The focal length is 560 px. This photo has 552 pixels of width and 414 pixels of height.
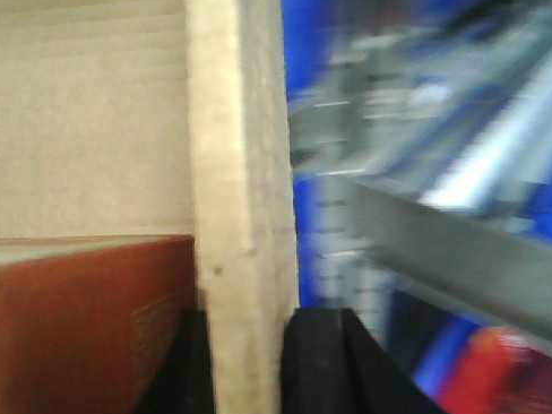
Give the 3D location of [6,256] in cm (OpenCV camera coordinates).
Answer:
(-5.9, 1.1, 12.2)

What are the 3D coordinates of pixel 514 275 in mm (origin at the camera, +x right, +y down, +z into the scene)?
(186, 53, 443)

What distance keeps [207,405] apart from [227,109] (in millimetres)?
41

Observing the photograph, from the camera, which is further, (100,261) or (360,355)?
(100,261)

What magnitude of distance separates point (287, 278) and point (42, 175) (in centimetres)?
20.0

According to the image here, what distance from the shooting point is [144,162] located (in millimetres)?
275

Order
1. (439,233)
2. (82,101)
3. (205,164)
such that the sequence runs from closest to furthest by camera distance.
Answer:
(205,164), (82,101), (439,233)

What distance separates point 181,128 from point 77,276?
17.2 centimetres

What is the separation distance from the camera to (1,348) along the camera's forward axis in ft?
0.29

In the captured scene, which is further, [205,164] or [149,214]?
[149,214]

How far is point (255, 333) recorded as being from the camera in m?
0.08

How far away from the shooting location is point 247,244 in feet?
0.25

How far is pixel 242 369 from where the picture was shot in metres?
0.07

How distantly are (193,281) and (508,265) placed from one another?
329 millimetres

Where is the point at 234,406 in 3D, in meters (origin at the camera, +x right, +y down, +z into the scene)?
(-0.005, 0.026, 0.074)

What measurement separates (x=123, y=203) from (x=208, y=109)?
0.679ft

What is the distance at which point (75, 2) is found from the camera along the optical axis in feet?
0.88

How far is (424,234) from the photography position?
0.47 metres

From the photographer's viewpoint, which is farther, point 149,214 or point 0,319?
point 149,214

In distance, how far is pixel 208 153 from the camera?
78mm

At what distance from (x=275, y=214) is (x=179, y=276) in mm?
69

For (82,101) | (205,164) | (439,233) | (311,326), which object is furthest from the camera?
(439,233)

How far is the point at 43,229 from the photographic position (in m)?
0.25
